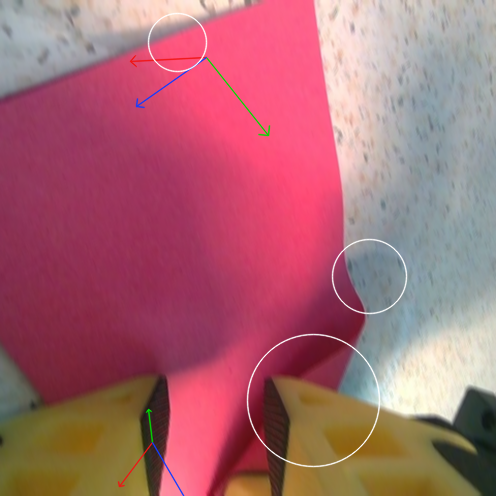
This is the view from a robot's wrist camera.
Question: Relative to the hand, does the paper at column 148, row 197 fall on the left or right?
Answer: Left.

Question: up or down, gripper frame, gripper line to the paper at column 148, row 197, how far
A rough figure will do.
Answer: Up 5 cm.

